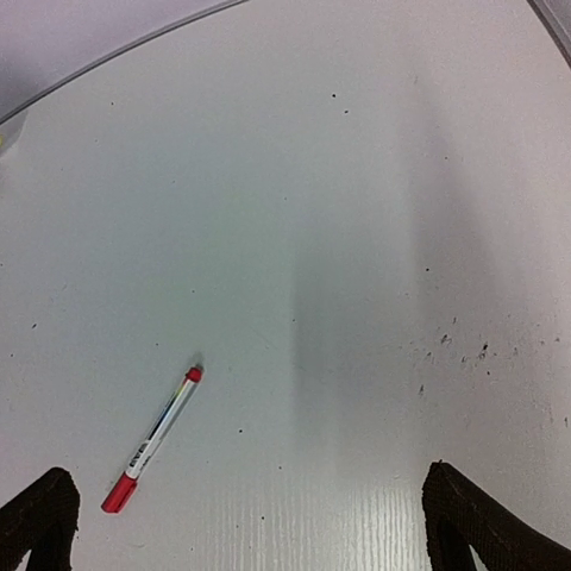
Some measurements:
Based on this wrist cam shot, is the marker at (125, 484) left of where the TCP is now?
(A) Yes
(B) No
(A) Yes
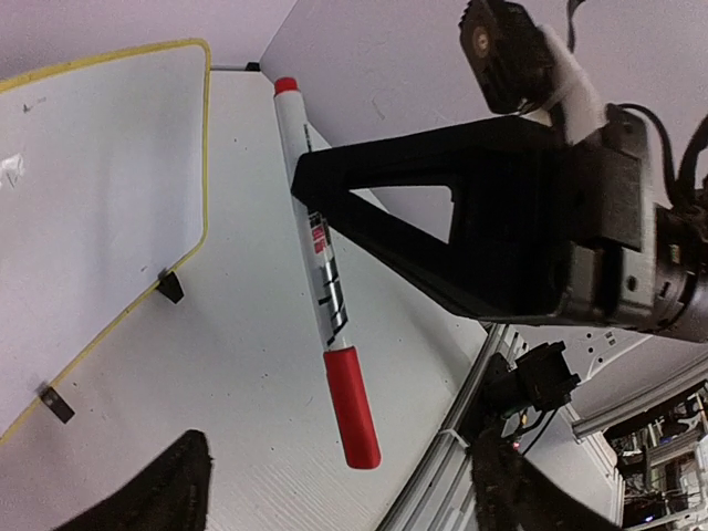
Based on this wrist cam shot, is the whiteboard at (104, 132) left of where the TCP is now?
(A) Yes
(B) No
(A) Yes
